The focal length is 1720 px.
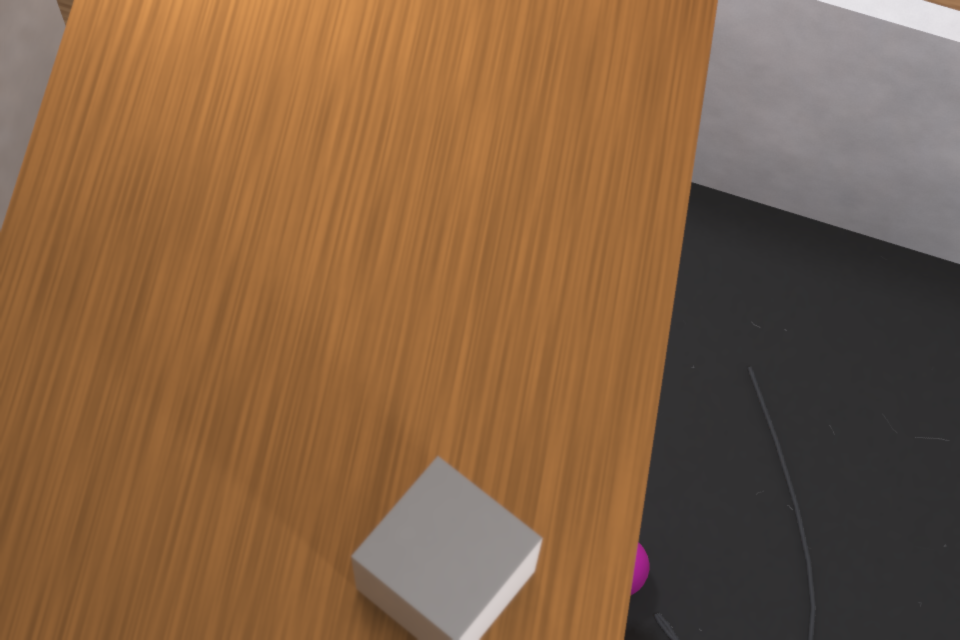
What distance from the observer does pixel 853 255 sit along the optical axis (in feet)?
3.90

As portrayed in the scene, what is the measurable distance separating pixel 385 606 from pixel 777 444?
2.419ft

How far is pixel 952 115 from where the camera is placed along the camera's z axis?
103.0 centimetres

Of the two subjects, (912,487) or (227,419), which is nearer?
(227,419)

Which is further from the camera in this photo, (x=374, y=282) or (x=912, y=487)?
(x=912, y=487)

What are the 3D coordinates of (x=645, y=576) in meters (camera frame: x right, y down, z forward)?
(0.103, 0.160, 1.069)

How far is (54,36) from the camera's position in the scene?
1.33 metres

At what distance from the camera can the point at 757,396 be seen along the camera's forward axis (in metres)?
1.14

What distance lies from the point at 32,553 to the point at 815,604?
742 millimetres

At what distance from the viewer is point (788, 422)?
113.9cm

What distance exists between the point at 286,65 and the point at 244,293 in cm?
7.2

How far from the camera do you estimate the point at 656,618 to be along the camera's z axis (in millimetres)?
1083

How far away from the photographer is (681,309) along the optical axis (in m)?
1.17

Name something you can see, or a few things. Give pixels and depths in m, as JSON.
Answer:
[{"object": "cube", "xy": [445, 558], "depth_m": 0.405}]

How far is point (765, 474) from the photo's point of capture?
1.12 m

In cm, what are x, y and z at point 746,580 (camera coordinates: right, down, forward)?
(17.0, 16.7, 109.7)

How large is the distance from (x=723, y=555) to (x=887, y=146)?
0.920 ft

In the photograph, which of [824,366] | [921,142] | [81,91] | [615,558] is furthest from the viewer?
[824,366]
